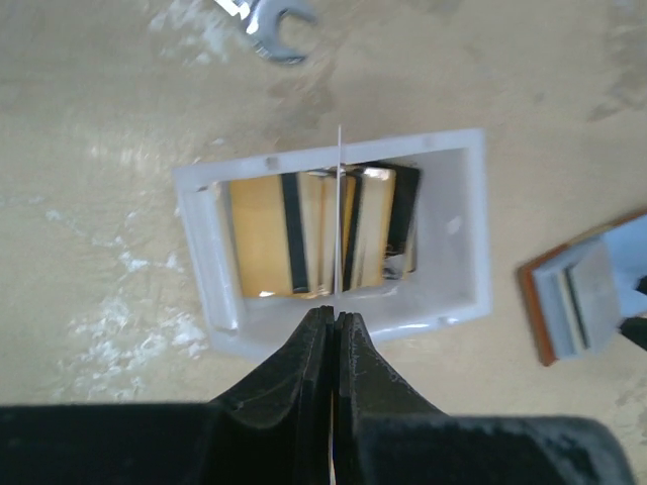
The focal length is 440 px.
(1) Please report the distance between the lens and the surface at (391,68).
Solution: Roughly 31.0 cm.
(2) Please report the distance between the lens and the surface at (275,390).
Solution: Roughly 8.0 cm.
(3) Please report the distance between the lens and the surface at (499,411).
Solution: Roughly 38.9 cm.
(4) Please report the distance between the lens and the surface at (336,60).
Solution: Roughly 30.2 cm.
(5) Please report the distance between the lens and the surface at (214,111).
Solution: Roughly 29.3 cm.
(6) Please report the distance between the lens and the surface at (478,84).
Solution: Roughly 32.5 cm.
